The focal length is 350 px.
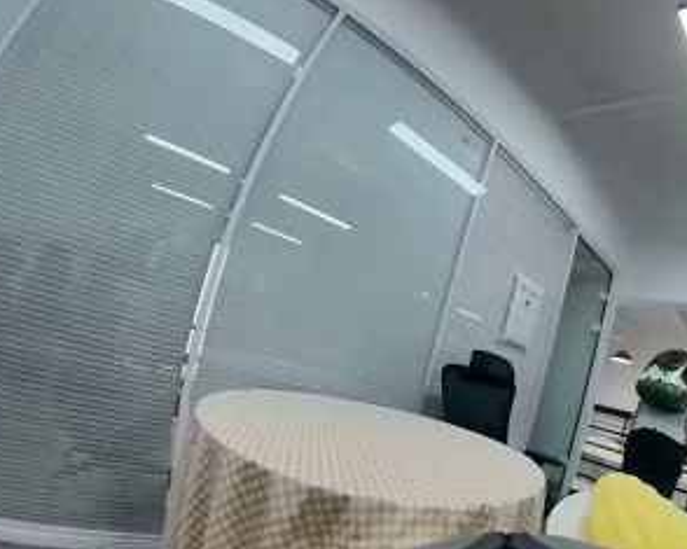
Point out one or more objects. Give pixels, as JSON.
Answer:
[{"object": "glass partition", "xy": [92, 283]}]

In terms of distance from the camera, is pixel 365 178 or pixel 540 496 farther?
pixel 365 178

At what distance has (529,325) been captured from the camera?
6.811 ft

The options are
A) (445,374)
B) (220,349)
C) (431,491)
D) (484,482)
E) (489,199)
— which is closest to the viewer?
(431,491)

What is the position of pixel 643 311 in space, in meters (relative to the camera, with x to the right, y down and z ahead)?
(2.717, 0.216, 2.478)

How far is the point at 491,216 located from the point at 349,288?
972 millimetres

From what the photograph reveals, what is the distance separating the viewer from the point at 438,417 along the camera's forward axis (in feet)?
5.710

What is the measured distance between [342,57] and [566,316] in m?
2.395

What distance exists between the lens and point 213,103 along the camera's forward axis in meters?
1.359

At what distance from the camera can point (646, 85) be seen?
189.3 cm

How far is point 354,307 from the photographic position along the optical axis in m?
1.584

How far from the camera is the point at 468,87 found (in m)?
1.869

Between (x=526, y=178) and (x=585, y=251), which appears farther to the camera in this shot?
(x=585, y=251)

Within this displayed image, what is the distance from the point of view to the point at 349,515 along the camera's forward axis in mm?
492

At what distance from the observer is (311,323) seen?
1.506 meters

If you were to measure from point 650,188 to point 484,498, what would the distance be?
3.702m

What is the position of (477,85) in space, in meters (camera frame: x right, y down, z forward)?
(0.672, -1.115, 1.898)

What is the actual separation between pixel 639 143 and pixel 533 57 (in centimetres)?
127.0
